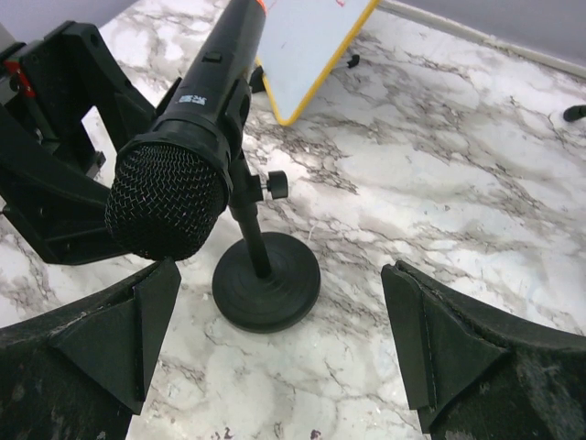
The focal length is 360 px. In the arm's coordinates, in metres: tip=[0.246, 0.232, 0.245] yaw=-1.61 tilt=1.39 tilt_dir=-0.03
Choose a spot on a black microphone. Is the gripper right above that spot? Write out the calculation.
Black microphone: pixel (171, 187)
Where the gripper would land: (307, 359)
Error right in the picture: about -0.037 m
Error up in the picture: about 0.019 m
Picture right, in the arm's axes = (cos(yaw), sin(yaw)) = (cos(-1.61), sin(-1.61)) = (-0.039, -0.999)
Picture up, in the arm's axes = (-sin(yaw), cos(yaw)) = (0.999, -0.039)
Move = error right * picture right + error up * picture up = -0.037 * (-0.039, -0.999) + 0.019 * (0.999, -0.039) = (0.020, 0.036) m
Goal = tip + move = (0.246, 0.232) + (0.020, 0.036) = (0.266, 0.268) m
Length of the move = sqrt(0.020^2 + 0.036^2) = 0.041 m
Lined up (within 0.02 m)? 0.041 >= 0.02, so no
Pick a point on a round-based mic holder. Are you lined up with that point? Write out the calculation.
Round-based mic holder: pixel (267, 279)
Where the gripper would land: (307, 359)
Error right in the picture: about -0.038 m
Error up in the picture: about 0.076 m
Picture right, in the arm's axes = (cos(yaw), sin(yaw)) = (cos(-1.61), sin(-1.61)) = (-0.039, -0.999)
Picture up, in the arm's axes = (-sin(yaw), cos(yaw)) = (0.999, -0.039)
Move = error right * picture right + error up * picture up = -0.038 * (-0.039, -0.999) + 0.076 * (0.999, -0.039) = (0.077, 0.035) m
Goal = tip + move = (0.246, 0.232) + (0.077, 0.035) = (0.323, 0.267) m
Length of the move = sqrt(0.077^2 + 0.035^2) = 0.085 m
Lined up (within 0.02 m)? 0.085 >= 0.02, so no
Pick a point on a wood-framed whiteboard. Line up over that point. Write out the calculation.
Wood-framed whiteboard: pixel (308, 34)
Where the gripper would land: (307, 359)
Error right in the picture: about 0.014 m
Error up in the picture: about 0.341 m
Picture right, in the arm's axes = (cos(yaw), sin(yaw)) = (cos(-1.61), sin(-1.61)) = (-0.039, -0.999)
Picture up, in the arm's axes = (-sin(yaw), cos(yaw)) = (0.999, -0.039)
Move = error right * picture right + error up * picture up = 0.014 * (-0.039, -0.999) + 0.341 * (0.999, -0.039) = (0.340, -0.027) m
Goal = tip + move = (0.246, 0.232) + (0.340, -0.027) = (0.586, 0.205) m
Length of the move = sqrt(0.340^2 + (-0.027)^2) = 0.341 m
Lined up before moving (within 0.02 m)? 0.341 >= 0.02, so no
